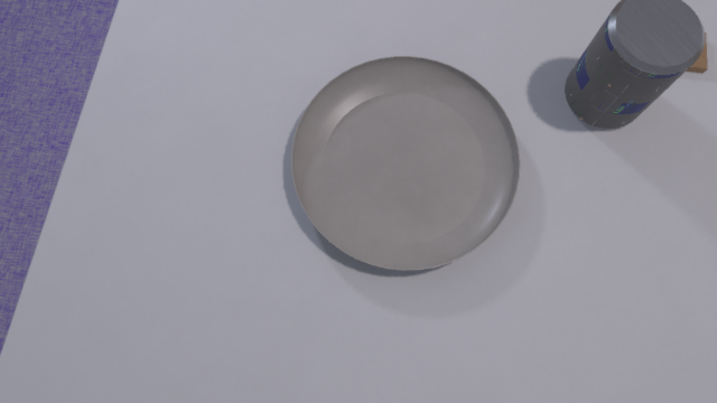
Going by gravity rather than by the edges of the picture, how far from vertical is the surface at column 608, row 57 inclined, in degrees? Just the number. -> 0
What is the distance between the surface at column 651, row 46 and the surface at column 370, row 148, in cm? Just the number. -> 24.1
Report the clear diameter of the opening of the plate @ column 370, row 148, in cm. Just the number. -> 19.8
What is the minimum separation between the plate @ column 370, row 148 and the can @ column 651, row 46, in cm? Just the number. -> 6.6
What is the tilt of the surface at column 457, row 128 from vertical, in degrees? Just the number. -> 90
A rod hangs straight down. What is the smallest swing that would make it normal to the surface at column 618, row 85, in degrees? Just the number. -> 90
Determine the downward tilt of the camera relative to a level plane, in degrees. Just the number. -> 73
